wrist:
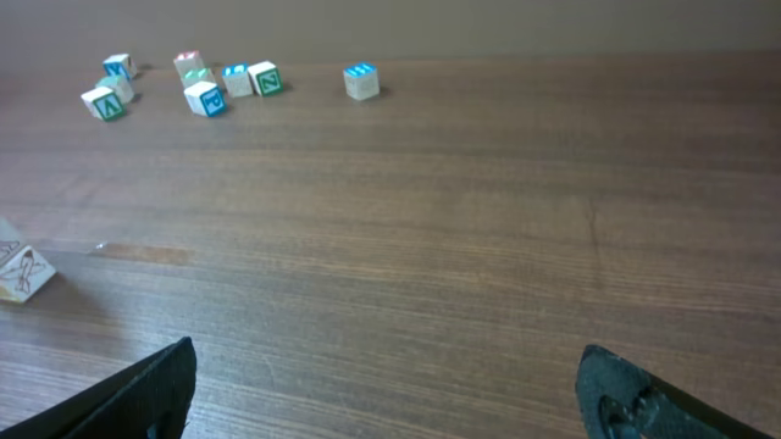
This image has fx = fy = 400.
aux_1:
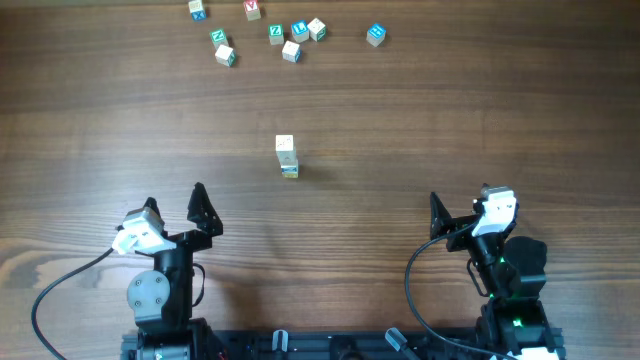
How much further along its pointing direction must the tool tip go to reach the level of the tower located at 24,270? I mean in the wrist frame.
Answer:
16.0 cm
